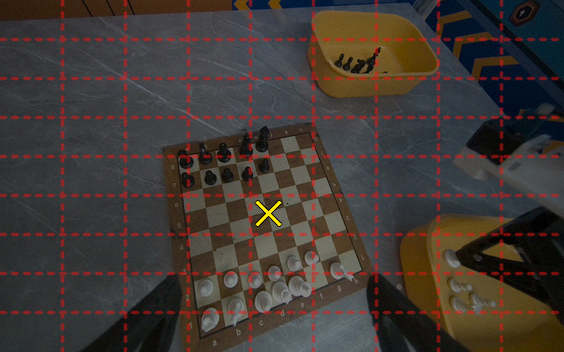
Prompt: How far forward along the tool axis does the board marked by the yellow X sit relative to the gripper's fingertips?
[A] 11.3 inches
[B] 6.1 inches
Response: B

